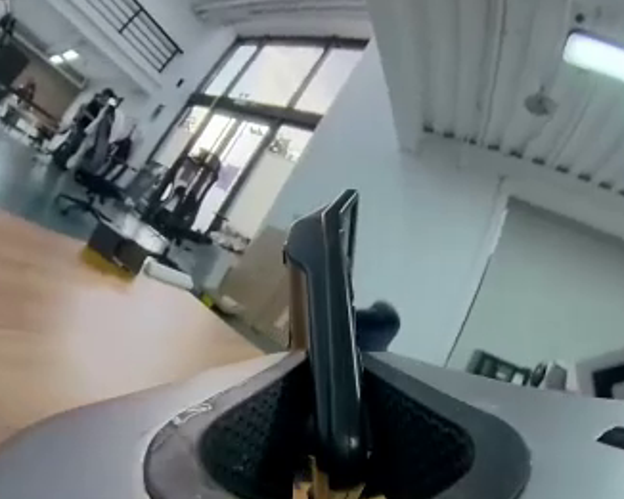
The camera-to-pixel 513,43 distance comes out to 139 cm.
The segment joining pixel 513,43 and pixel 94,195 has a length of 391 cm.
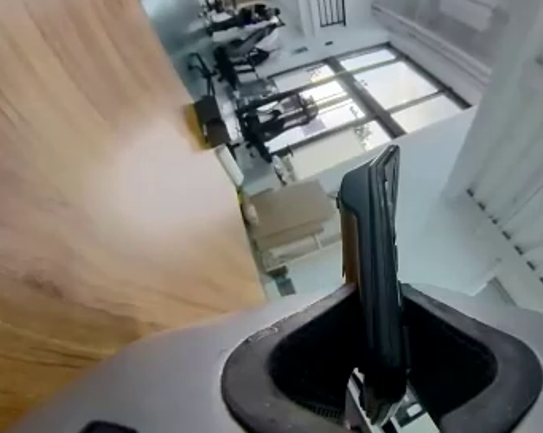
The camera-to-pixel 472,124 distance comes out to 156 cm.
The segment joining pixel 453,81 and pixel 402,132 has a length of 199 cm.
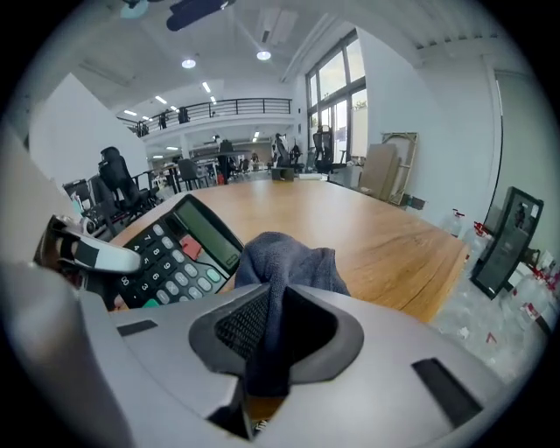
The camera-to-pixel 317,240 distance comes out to 25 cm.
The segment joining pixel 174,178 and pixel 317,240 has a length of 369 cm.
